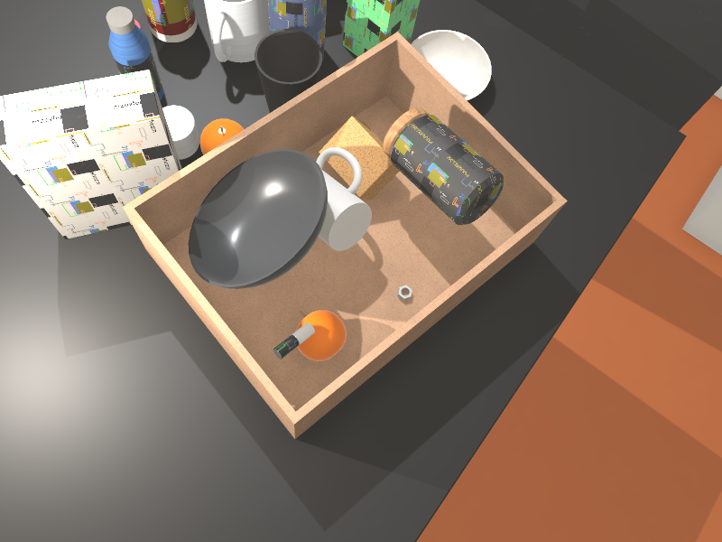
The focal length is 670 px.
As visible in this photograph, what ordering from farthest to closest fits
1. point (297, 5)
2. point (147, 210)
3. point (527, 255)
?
1. point (527, 255)
2. point (297, 5)
3. point (147, 210)

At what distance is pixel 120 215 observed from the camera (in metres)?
0.816

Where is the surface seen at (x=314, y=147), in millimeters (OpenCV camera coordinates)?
(-63, -167, 906)

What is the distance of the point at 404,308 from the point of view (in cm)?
83.5

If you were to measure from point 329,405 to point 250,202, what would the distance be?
0.259 meters

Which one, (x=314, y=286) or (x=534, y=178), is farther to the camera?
(x=314, y=286)

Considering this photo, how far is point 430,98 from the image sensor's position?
0.857 meters

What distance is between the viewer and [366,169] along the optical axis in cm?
83.9

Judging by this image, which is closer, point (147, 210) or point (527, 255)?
point (147, 210)

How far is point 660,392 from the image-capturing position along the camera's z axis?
65.57 inches

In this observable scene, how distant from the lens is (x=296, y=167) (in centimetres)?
77.4

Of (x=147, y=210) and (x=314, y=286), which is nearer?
(x=147, y=210)

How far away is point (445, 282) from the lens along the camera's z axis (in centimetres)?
85.2

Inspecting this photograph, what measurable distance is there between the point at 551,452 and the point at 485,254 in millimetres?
898

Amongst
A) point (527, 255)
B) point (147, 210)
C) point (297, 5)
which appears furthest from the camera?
point (527, 255)

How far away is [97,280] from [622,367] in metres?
1.324

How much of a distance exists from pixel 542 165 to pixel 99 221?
1.933ft

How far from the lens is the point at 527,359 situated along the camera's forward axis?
82.8cm

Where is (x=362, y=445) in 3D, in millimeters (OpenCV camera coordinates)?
(2, 202, 774)

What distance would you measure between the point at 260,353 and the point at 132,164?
26.0cm

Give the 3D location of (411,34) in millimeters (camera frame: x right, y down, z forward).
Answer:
(73, -338, 959)

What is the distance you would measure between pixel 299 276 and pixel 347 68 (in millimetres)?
263

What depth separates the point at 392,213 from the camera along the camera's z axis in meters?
0.880
